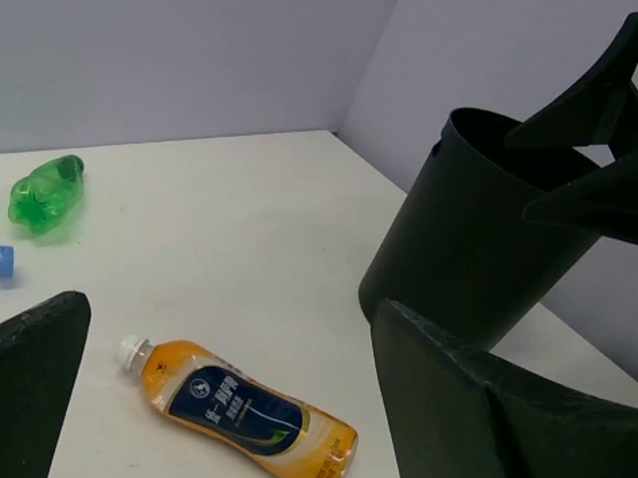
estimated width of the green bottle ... 62 mm
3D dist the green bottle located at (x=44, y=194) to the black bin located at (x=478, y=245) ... 446 mm
